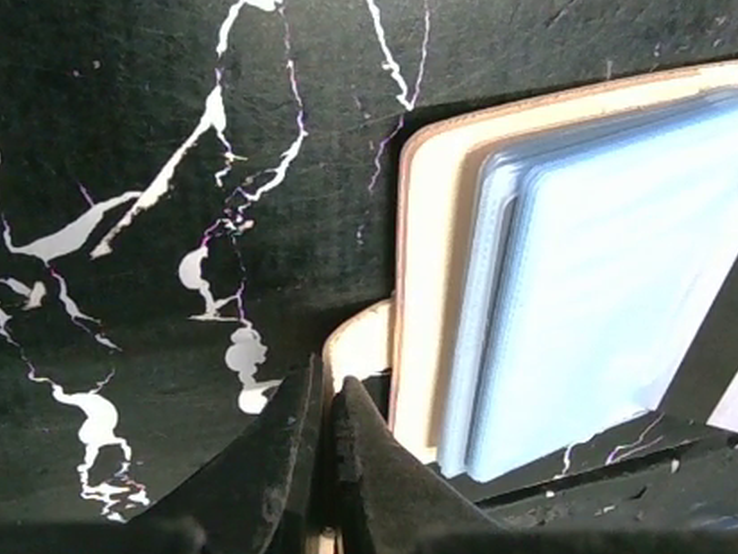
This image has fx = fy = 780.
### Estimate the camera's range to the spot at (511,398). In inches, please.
6.8in

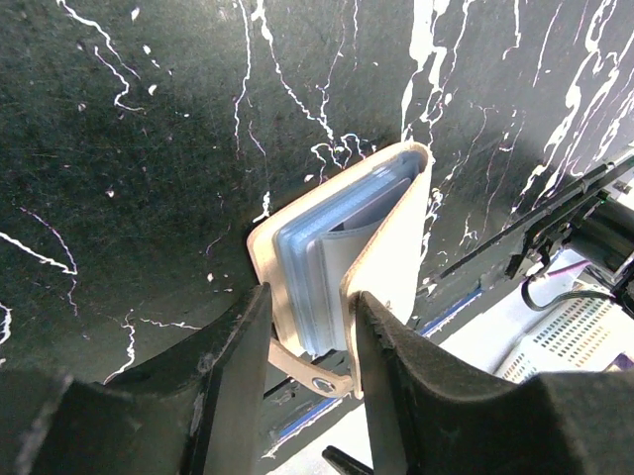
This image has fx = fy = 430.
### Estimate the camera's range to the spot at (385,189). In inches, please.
6.6in

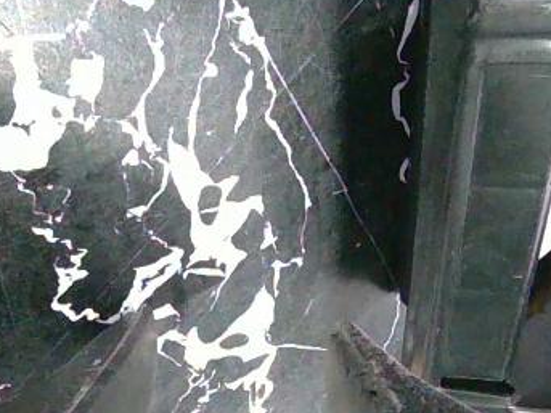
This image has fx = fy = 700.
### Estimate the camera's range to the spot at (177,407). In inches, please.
6.6in

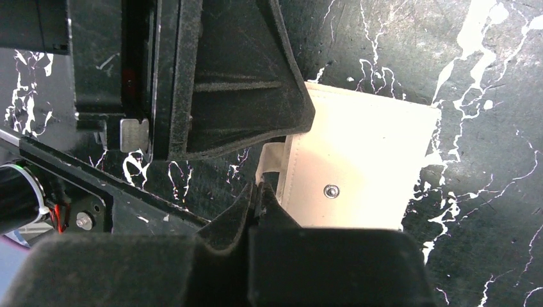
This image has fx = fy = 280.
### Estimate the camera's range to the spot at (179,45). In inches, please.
2.7in

